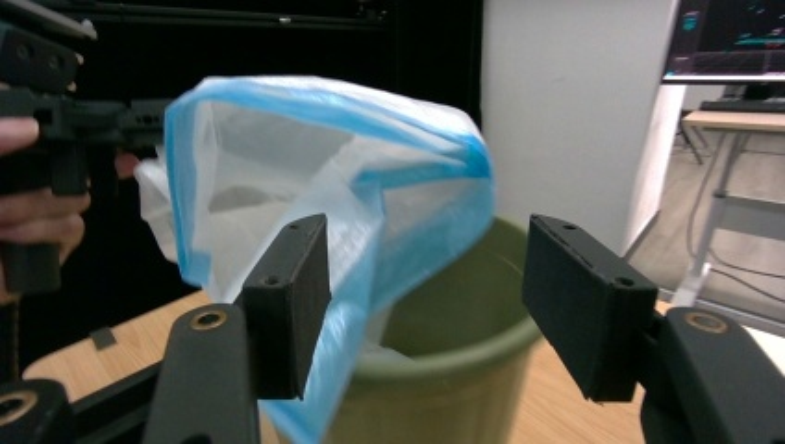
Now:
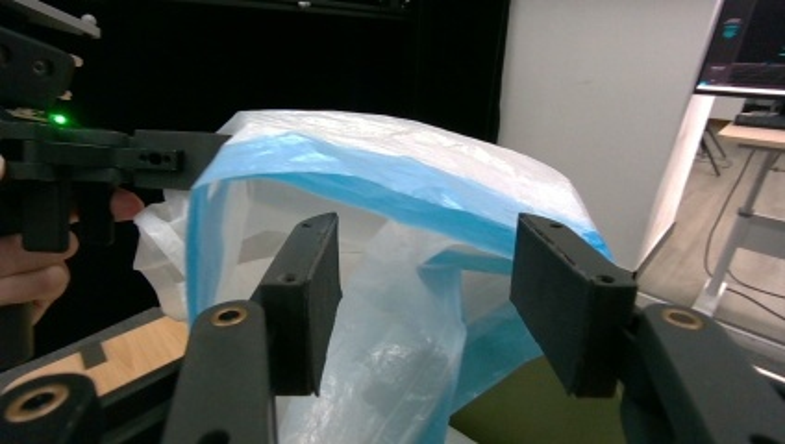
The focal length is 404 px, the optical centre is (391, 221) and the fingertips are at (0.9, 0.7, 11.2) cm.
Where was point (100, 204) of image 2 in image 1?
[106, 162]
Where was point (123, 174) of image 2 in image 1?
[124, 135]
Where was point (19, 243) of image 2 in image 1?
[48, 192]
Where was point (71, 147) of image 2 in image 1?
[85, 114]
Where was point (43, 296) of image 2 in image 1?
[67, 239]
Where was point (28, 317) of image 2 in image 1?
[56, 256]
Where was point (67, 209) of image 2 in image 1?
[83, 169]
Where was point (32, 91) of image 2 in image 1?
[47, 79]
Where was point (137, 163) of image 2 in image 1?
[135, 125]
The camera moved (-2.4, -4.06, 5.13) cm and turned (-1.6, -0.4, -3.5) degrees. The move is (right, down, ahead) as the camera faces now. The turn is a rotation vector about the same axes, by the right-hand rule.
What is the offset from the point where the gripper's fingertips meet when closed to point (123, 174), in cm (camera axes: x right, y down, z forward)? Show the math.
In image 1: (124, 135)
Lens distortion: small
With the camera's turn undone = (124, 135) rotated by (1.6, 0.4, 3.5) degrees = (132, 107)
Shift in y = 107 - 174 = -67 px
Pixels from centre = 107 - 221 = -114 px
Depth = (focal length * move down - pixels from centre * move ahead) / shift = (404 * (-4.06) - (-114) * 5.13) / (-67) = (-1640.24 - (-584.82)) / (-67) = -1055.42 / (-67) = 15.8 cm
Right of the camera = (x - centre x) * depth / focal length = (123 - 391) * 15.8 / 404 = -10.5 cm
Down from the camera = (y - centre y) * depth / focal length = (174 - 221) * 15.8 / 404 = -1.8 cm
From the fingertips = (right, down, depth) - fingertips = (-10.5, -1.8, 15.8) - (0.9, 0.7, 11.2) = (-11.4, -2.5, 4.6) cm
Would the fingertips close on that exact spot? no
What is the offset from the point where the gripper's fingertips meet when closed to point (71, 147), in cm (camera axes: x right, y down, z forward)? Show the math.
In image 1: (85, 114)
Lens distortion: small
With the camera's turn undone = (85, 114) rotated by (1.6, 0.4, 3.5) degrees = (94, 84)
Shift in y = 84 - 147 = -63 px
Pixels from centre = 84 - 221 = -137 px
Depth = (focal length * move down - pixels from centre * move ahead) / shift = (404 * (-4.06) - (-137) * 5.13) / (-63) = (-1640.24 - (-702.81)) / (-63) = -937.43 / (-63) = 14.9 cm
Right of the camera = (x - centre x) * depth / focal length = (71 - 391) * 14.9 / 404 = -11.8 cm
Down from the camera = (y - centre y) * depth / focal length = (147 - 221) * 14.9 / 404 = -2.7 cm
From the fingertips = (right, down, depth) - fingertips = (-11.8, -2.7, 14.9) - (0.9, 0.7, 11.2) = (-12.7, -3.4, 3.7) cm
Would the fingertips close on that exact spot? no
